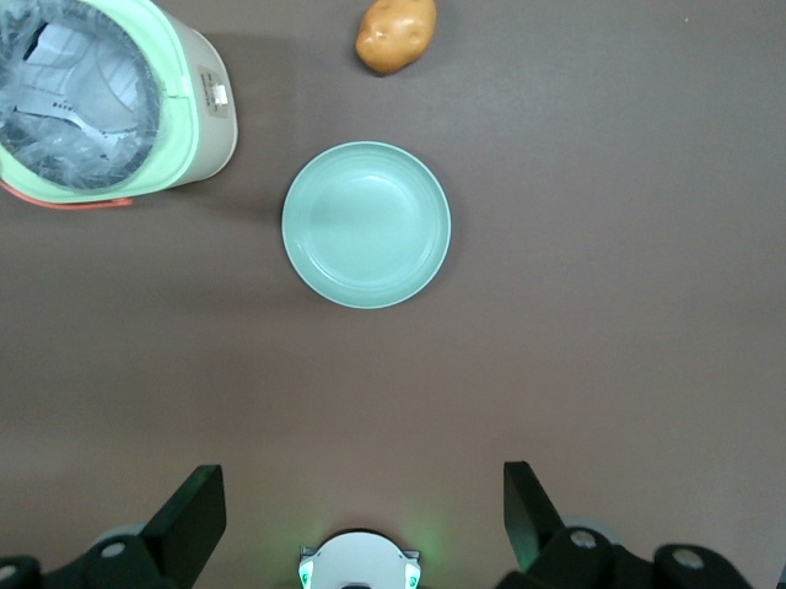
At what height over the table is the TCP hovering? 0.443 m
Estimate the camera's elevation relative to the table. 0.575 m
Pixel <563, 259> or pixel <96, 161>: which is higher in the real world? pixel <96, 161>
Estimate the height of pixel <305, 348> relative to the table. 0.000 m
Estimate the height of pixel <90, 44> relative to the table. 0.186 m
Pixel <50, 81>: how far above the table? 0.187 m
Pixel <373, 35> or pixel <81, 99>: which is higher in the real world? pixel <81, 99>
